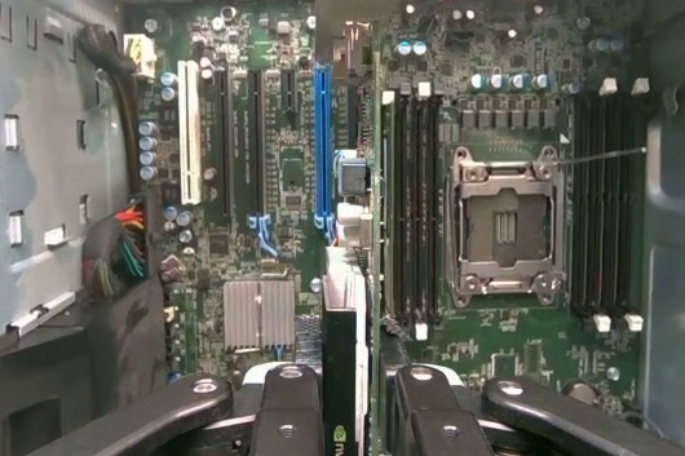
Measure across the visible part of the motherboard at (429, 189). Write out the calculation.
True size: about 30.5 cm
Edge pixels: (162, 189), (641, 189)
Size in the image = 641 - 162 = 479 px
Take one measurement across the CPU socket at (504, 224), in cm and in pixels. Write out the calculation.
True size: about 8.4 cm
Edge pixels: (504, 162), (504, 293)
Size in the image = 293 - 162 = 131 px
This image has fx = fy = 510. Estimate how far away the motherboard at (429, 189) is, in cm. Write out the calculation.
Distance from the camera = focal length * true size / size in the image = 510 * 30.5 / 479 = 32.5 cm
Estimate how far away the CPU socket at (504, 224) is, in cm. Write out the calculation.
Distance from the camera = focal length * true size / size in the image = 510 * 8.4 / 131 = 32.7 cm
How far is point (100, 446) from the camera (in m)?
0.078
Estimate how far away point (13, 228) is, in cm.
19.9
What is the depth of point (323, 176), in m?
0.317
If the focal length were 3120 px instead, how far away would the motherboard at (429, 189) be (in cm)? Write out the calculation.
Distance from the camera = focal length * true size / size in the image = 3120 * 30.5 / 479 = 198.7 cm
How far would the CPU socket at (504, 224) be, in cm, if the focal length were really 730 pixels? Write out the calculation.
Distance from the camera = focal length * true size / size in the image = 730 * 8.4 / 131 = 46.8 cm
